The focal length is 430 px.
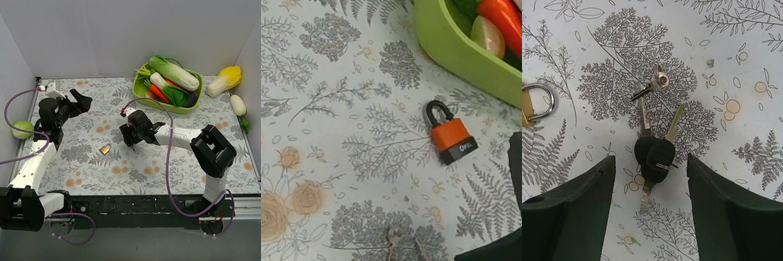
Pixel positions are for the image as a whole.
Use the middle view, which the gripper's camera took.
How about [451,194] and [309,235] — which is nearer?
[309,235]

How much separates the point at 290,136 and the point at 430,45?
0.201 metres

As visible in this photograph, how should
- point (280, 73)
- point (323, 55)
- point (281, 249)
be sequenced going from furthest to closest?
1. point (323, 55)
2. point (280, 73)
3. point (281, 249)

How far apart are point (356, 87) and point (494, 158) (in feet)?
0.647

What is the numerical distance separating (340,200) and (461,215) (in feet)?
0.477

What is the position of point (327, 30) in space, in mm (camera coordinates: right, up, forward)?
(-69, 108, 451)

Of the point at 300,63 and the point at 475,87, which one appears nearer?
the point at 300,63

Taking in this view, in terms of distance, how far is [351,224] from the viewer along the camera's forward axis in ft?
1.313

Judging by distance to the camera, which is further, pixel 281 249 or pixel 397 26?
pixel 397 26

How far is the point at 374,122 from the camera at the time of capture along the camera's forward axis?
1.473ft

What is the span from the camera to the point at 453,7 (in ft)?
1.855

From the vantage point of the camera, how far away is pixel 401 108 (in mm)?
475

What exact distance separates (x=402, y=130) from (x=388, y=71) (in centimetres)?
6.9

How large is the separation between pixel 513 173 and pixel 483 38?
365 mm

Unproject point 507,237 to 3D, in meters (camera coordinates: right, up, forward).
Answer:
(0.100, -0.092, 0.382)

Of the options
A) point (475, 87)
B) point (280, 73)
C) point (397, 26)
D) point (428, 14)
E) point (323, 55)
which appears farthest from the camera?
point (475, 87)

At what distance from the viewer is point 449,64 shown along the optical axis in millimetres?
508

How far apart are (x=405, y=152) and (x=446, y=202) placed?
2.74 inches

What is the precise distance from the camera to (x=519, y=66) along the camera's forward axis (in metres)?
0.559

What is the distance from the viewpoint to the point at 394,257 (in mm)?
415

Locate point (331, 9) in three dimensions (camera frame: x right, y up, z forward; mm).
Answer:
(-67, 134, 464)

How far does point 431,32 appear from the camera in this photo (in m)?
0.475

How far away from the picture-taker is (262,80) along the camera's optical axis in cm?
39.4
